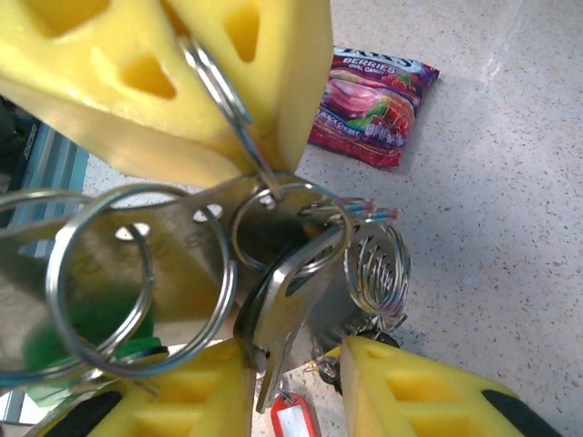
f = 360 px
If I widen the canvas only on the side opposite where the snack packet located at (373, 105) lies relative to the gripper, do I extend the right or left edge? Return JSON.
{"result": "left"}
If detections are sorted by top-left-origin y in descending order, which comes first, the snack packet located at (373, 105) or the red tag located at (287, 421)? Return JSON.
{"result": "the red tag"}
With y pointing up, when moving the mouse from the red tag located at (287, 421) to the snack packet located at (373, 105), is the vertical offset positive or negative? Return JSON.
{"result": "positive"}
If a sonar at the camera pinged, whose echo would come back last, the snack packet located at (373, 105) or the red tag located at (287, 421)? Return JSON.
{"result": "the snack packet"}
